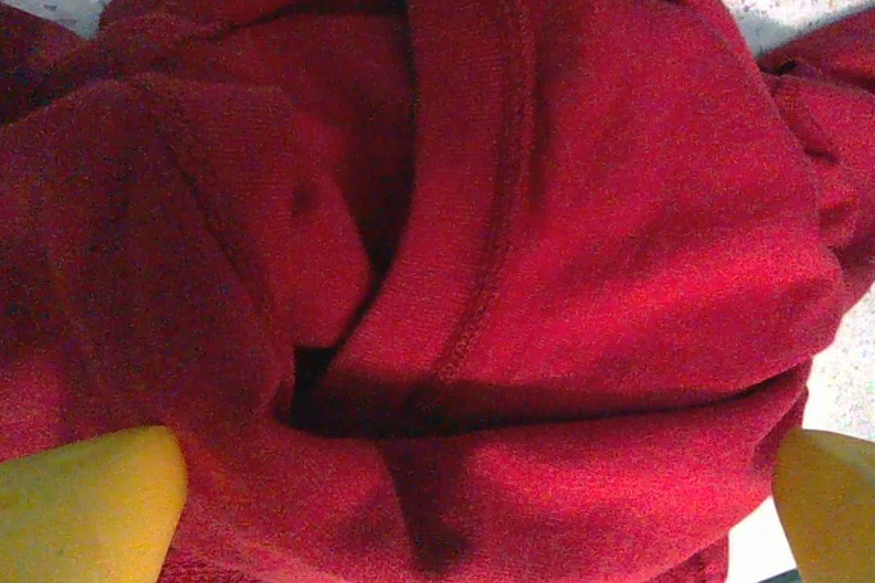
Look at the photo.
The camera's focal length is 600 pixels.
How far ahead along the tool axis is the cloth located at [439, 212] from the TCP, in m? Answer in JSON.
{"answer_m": 0.042}

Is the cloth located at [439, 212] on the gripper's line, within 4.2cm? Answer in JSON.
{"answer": true}

